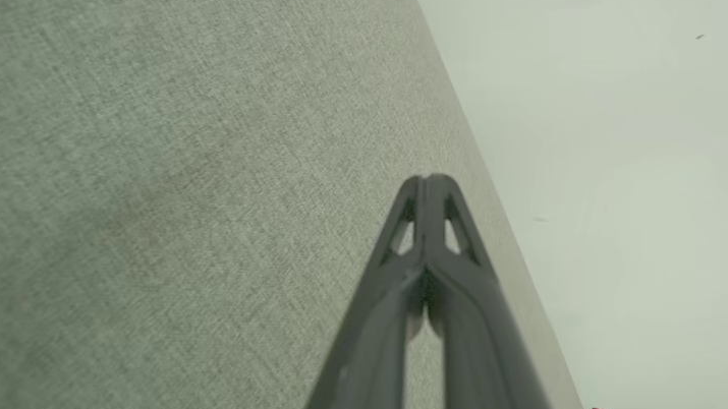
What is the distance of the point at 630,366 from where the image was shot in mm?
717

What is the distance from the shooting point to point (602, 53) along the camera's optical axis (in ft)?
1.627

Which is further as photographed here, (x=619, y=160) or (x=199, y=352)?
(x=619, y=160)

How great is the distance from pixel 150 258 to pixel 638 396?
0.810 m

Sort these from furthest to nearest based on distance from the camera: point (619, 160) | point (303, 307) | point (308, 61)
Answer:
point (619, 160) > point (308, 61) > point (303, 307)

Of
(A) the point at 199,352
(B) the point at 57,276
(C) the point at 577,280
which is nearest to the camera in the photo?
(B) the point at 57,276

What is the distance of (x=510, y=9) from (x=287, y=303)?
1.449ft

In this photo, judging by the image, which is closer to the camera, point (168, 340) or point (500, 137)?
point (168, 340)

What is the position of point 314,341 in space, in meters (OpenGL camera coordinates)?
(-0.017, -0.046, -0.177)

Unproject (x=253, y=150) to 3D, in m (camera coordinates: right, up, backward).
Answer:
(-0.037, 0.019, -0.171)

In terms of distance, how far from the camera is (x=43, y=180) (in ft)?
0.387

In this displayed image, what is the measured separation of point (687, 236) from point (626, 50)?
25.5 cm

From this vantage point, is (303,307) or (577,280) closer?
(303,307)

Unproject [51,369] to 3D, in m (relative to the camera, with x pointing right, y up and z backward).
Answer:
(-0.066, -0.035, -0.116)

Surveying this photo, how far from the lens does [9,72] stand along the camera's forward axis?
115 millimetres

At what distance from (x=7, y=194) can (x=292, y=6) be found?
0.134m

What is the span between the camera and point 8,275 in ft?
0.364

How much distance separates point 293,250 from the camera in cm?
17.8

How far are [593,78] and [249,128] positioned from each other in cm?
46.1

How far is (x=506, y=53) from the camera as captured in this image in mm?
523

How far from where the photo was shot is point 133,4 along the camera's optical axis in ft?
0.470

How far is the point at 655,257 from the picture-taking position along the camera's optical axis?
611mm
